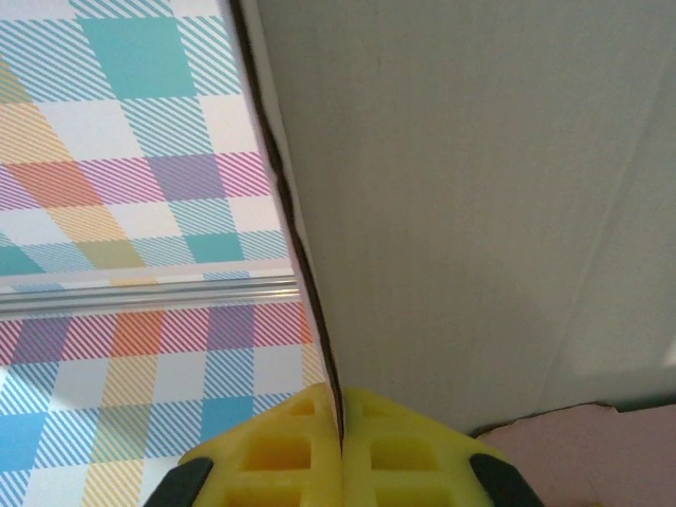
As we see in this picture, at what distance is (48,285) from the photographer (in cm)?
77.1

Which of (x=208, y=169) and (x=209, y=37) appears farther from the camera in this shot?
(x=208, y=169)

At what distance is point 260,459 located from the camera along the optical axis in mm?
71

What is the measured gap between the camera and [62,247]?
676 millimetres

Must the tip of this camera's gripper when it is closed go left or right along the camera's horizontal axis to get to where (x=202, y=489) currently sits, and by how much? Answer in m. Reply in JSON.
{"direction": "left", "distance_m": 0.020}

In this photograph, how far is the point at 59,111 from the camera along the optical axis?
0.461m

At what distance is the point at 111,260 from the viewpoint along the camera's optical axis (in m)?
0.719

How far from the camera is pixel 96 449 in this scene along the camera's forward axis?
67.1cm

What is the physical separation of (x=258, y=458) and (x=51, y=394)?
2.722ft

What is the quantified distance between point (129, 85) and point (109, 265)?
1.295 ft

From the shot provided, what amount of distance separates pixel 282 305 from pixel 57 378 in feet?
1.368

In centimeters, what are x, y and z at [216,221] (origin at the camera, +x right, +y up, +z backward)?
(-18.5, 5.3, -65.4)

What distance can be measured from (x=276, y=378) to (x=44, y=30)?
58.3 cm

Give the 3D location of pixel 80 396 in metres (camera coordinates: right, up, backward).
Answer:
(-0.439, -0.246, -0.715)

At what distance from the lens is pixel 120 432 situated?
2.249 feet

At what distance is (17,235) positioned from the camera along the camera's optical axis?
2.086 feet

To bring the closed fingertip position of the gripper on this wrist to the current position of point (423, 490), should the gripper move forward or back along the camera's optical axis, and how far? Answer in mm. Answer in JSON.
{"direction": "back", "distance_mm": 35}

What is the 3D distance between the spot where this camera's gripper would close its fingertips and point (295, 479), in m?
0.035

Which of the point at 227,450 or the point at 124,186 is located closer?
the point at 227,450

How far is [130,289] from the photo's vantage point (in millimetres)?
795

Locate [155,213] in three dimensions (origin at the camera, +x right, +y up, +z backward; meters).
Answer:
(-0.268, 0.062, -0.626)

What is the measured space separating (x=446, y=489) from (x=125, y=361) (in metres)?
0.811

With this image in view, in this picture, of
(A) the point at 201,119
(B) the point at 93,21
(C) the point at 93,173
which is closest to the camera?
(B) the point at 93,21

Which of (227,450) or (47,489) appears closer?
(227,450)

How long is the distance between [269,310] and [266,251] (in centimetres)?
13.2

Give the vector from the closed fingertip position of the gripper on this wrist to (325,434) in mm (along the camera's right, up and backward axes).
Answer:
(-3, 4, 22)

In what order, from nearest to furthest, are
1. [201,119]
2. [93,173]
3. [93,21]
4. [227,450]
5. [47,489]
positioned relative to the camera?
[227,450], [93,21], [201,119], [93,173], [47,489]
